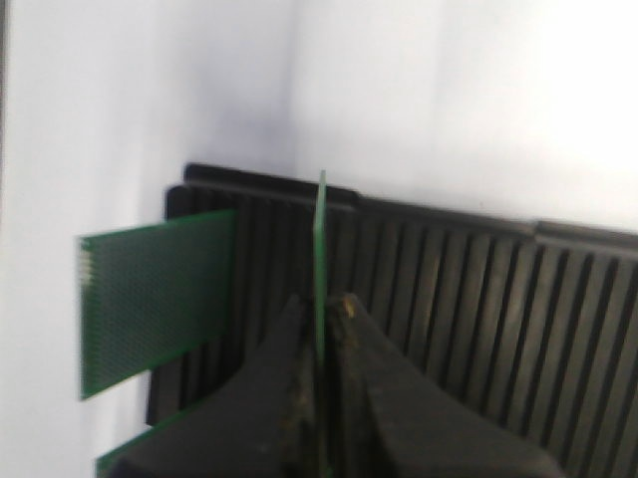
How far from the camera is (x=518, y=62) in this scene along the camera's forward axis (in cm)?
23.1

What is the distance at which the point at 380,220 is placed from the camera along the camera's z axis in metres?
0.22

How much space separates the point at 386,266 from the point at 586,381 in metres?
0.10

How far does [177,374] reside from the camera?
0.809ft

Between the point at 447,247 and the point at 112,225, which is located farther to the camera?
the point at 112,225

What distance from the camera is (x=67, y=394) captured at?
0.955ft

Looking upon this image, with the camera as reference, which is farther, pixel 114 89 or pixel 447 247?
pixel 114 89

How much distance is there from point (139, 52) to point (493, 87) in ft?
0.60

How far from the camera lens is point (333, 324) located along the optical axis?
105mm

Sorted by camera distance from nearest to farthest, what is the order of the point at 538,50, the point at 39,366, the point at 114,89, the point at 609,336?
the point at 609,336, the point at 538,50, the point at 114,89, the point at 39,366

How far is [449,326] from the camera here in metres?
0.22

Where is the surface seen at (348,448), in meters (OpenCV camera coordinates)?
(0.005, 0.037, 0.079)

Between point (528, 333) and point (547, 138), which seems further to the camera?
point (547, 138)

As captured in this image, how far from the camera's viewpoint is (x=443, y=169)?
0.24 metres

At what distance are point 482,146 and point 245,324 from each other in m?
0.14

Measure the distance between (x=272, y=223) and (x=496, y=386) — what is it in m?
0.12

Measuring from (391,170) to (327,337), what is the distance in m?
0.15

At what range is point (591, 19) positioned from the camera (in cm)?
22.4

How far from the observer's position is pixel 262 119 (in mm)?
256

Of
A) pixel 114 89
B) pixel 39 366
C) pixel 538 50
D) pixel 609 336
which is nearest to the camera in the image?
pixel 609 336

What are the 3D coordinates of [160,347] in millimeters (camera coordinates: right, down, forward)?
(-65, 53, 200)

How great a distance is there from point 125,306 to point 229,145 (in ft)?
0.36

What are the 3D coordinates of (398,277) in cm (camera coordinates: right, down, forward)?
(3.5, 2.7, 21.7)
